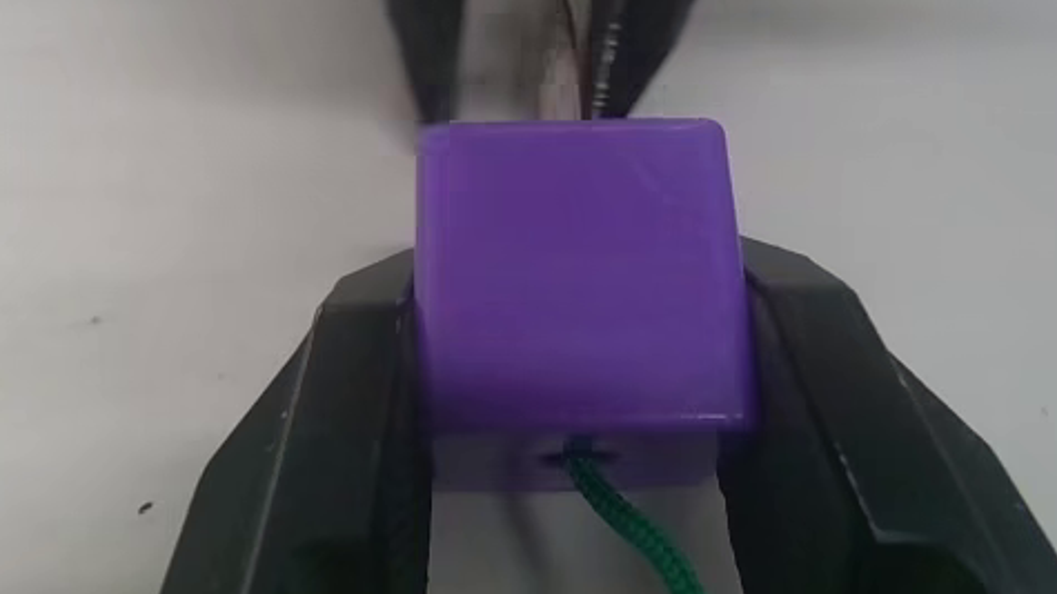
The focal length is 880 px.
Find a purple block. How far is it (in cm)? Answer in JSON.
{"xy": [581, 297], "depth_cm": 7.6}
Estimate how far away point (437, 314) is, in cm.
7.6
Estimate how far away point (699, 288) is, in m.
0.076
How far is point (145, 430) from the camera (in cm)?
9.4
